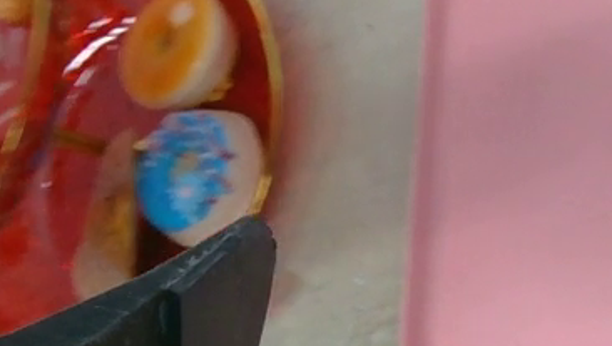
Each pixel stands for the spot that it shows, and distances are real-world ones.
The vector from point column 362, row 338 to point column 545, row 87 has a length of 0.14 m.
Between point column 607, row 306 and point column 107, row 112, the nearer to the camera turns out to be point column 607, row 306.
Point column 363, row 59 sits 0.37 m from the camera.
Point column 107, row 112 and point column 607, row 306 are 0.32 m apart.
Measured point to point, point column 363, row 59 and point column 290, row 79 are 0.05 m apart.
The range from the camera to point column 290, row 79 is 0.40 m.
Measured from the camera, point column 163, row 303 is 0.11 m away.
